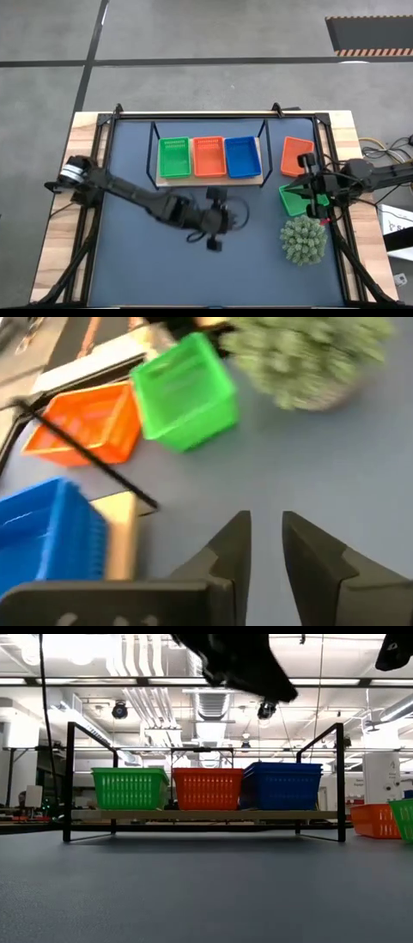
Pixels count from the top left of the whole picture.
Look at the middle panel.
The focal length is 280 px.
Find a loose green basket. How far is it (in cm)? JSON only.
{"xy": [186, 395], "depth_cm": 41.1}
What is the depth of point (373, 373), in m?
0.321
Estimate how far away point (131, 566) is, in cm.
26.1
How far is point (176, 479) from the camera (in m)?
0.342
